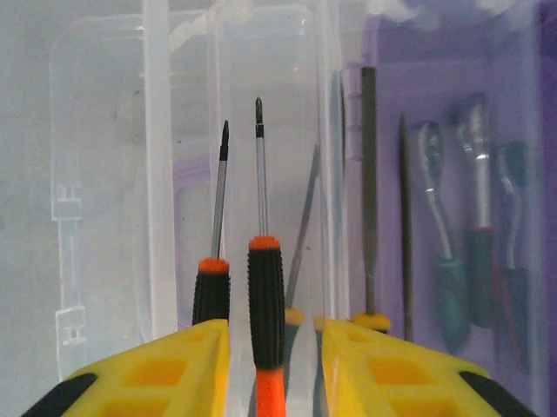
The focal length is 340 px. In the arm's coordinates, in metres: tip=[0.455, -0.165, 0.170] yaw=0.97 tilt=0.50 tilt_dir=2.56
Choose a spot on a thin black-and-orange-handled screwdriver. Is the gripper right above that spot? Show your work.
Thin black-and-orange-handled screwdriver: pixel (265, 295)
Spot straight below the gripper: (276, 315)
Gap right in the image ≈ -0.003 m
Gap up in the image ≈ 0.006 m
Image right, in the arm's axes = (cos(yaw), sin(yaw)) = (cos(0.97), sin(0.97)) = (0.565, 0.825)
Image up, in the arm's axes = (-sin(yaw), cos(yaw)) = (-0.825, 0.565)
Move = gap right × image right + gap up × image up = -0.003 × (0.565, 0.825) + 0.006 × (-0.825, 0.565) = (-0.007, 0.001) m
Goal = tip + move = (0.455, -0.165) + (-0.007, 0.001) = (0.448, -0.164) m
Distance to move = √((-0.007)² + 0.001²) = 0.007 m
Lined up (within 0.02 m)? 0.007 < 0.02, so yes
